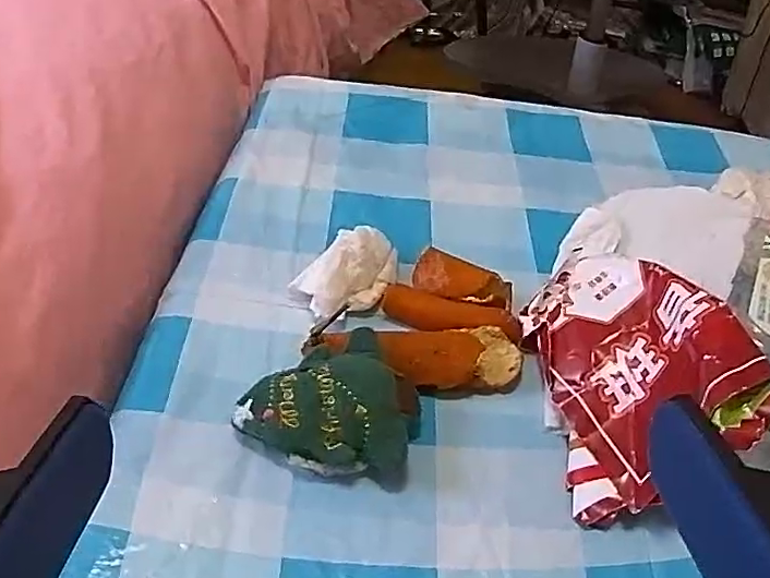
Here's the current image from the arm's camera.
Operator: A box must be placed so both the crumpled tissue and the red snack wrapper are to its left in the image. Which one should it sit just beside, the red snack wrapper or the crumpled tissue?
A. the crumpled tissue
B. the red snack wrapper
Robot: B
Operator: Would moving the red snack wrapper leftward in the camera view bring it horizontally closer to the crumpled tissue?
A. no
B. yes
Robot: B
